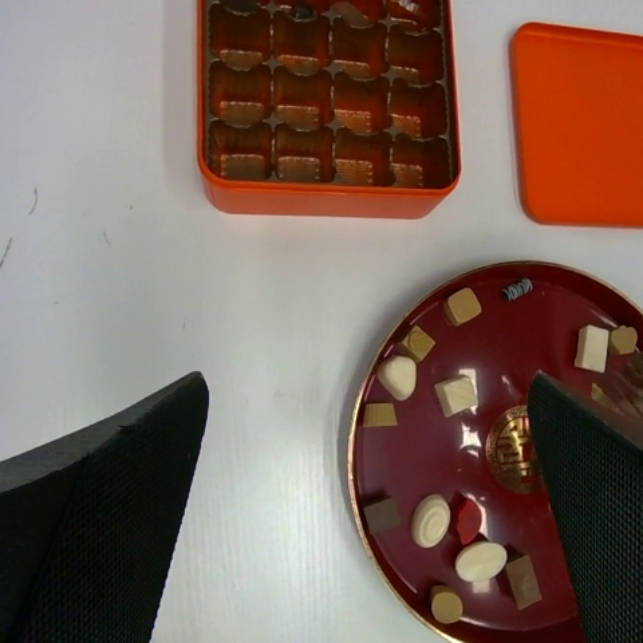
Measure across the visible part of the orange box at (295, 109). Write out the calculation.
Real span ~ 18.2 cm
Endpoints: (198, 109), (456, 109)
Span in pixels = 456 - 198 = 258 px
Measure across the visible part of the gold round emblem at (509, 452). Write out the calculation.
Real span ~ 6.4 cm
Endpoints: (502, 413), (518, 492)
Span in pixels = sqrt((518 - 502)**2 + (492 - 413)**2) = 81 px
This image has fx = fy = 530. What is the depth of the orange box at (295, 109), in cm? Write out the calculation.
Distance from the camera = focal length * real span / span in pixels = 530 * 18.2 / 258 = 37.4 cm
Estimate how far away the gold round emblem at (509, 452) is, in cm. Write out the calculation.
Distance from the camera = focal length * real span / span in pixels = 530 * 6.4 / 81 = 41.9 cm
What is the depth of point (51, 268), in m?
0.362
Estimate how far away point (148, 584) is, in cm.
10.9
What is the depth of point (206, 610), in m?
0.359
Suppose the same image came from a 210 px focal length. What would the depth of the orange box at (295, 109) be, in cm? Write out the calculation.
Distance from the camera = focal length * real span / span in pixels = 210 * 18.2 / 258 = 14.8 cm
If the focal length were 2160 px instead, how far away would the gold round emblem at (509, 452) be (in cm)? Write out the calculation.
Distance from the camera = focal length * real span / span in pixels = 2160 * 6.4 / 81 = 170.7 cm
